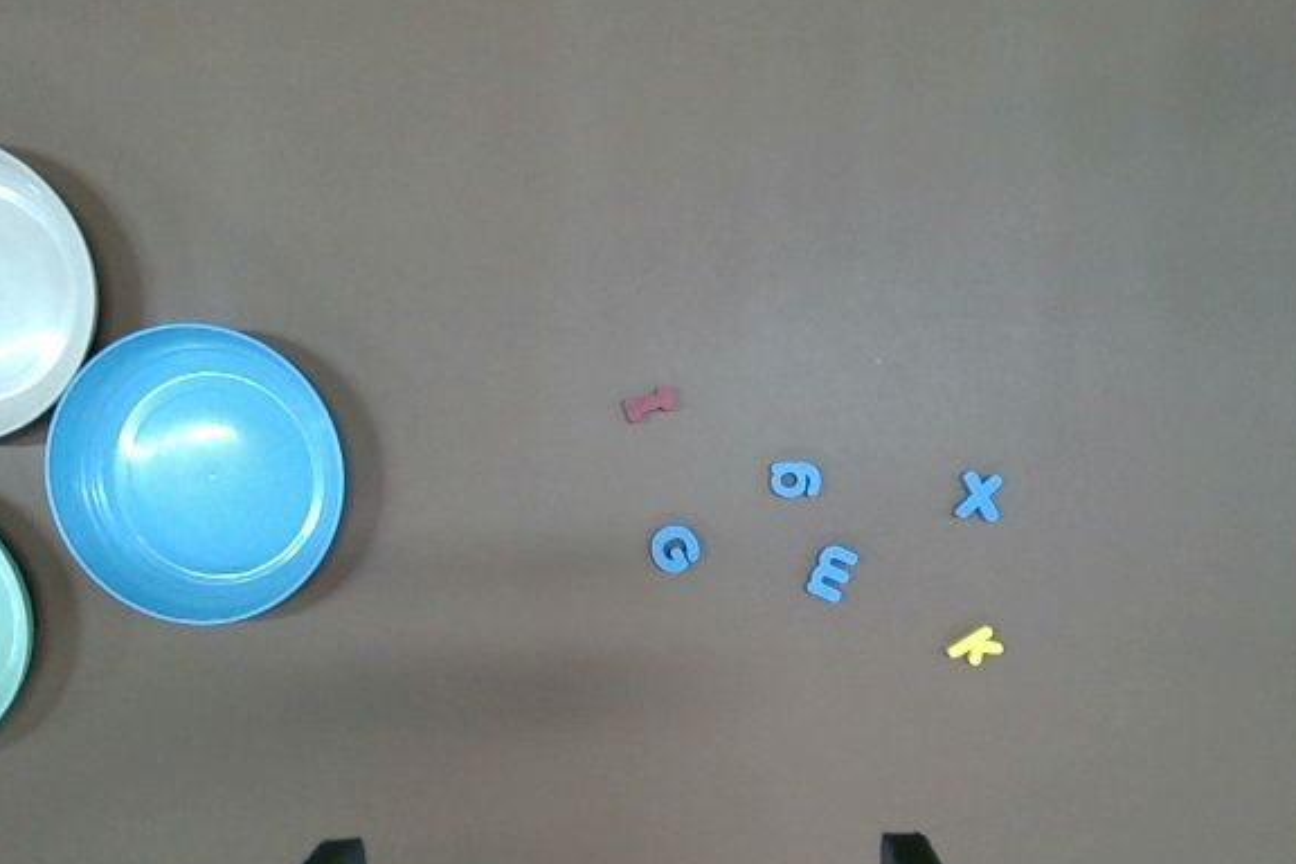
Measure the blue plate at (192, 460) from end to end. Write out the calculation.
Real size: about 19.5 cm
Edge pixels: (194, 325), (194, 622)
Size in the image = 622 - 325 = 297 px
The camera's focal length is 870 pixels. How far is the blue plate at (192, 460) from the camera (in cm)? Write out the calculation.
Depth = focal length * real size / size in the image = 870 * 19.5 / 297 = 57.1 cm
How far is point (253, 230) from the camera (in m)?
0.58
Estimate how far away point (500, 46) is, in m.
0.56
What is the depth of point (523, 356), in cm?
58.3
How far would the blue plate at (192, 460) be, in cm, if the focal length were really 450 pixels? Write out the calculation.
Depth = focal length * real size / size in the image = 450 * 19.5 / 297 = 29.5 cm
